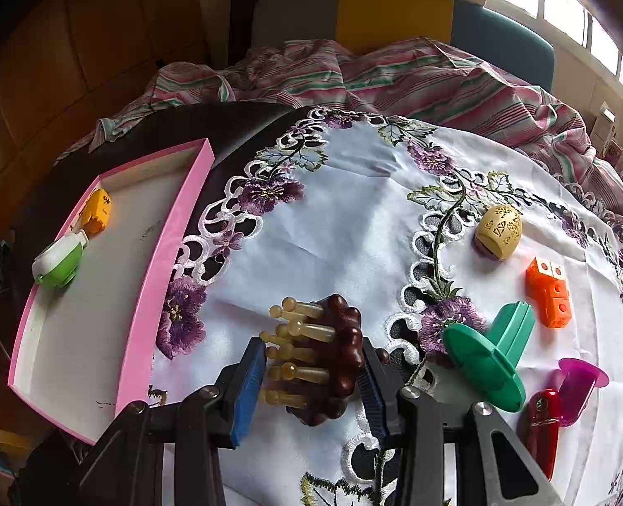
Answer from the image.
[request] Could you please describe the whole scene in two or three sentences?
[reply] A black gripper reaches over a table covered with a white cloth embroidered with purple flowers and green leaves. Several small colourful objects lie on the cloth, including a gold egg-like item and orange, green, purple and red pieces, while a shallow pink-edged tray on the left holds two more small items. A striped cloth is bunched up at the far side of the table.
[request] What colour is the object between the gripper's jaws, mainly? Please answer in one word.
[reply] Brown
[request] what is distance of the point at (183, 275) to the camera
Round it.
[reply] 17 cm
